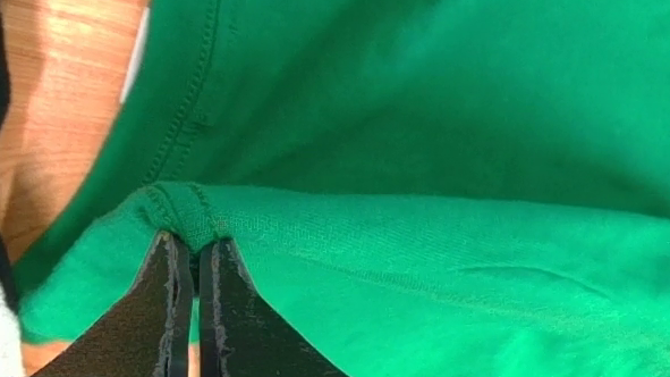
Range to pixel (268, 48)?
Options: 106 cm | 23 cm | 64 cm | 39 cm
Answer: 23 cm
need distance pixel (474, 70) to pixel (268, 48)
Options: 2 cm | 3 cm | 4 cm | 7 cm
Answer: 7 cm
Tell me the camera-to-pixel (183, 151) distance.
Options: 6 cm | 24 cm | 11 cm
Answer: 24 cm
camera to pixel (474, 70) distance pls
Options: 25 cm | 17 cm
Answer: 25 cm
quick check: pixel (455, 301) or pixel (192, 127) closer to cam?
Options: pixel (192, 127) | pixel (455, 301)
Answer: pixel (192, 127)
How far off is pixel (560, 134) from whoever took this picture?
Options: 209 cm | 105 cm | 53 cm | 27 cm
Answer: 27 cm
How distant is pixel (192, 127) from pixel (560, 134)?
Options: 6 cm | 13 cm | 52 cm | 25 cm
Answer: 13 cm
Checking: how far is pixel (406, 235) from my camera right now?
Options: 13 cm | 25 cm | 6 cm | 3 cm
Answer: 25 cm
